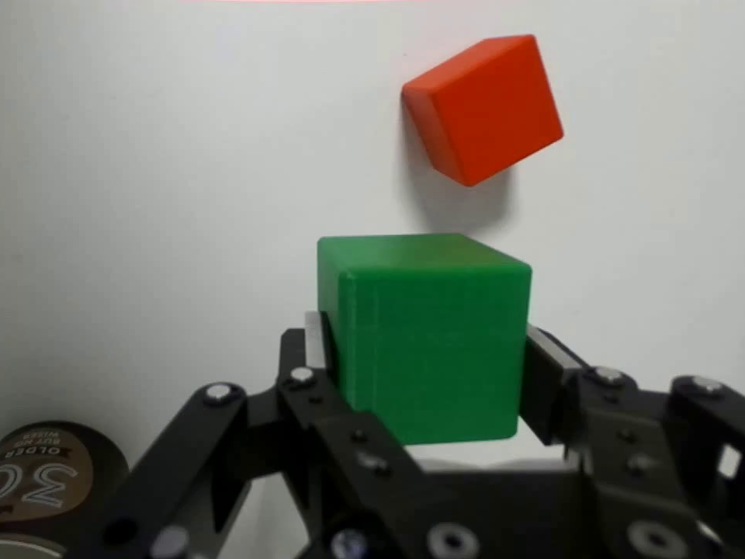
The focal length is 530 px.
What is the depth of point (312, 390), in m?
0.12
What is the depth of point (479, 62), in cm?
23.0
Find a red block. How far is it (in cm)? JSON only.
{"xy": [494, 108], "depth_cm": 23.6}
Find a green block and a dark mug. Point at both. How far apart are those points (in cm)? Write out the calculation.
Green block: at (431, 348), depth ≈ 14.3 cm
Dark mug: at (24, 489), depth ≈ 27.3 cm
Difference in the image plane ≈ 20.0 cm
Depth difference = 27.3 - 14.3 = 13.0 cm
Distance = √(difference in the image plane² + depth difference²) = √(20.0² + 13.0²) = 23.9 cm
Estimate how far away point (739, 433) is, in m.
0.10
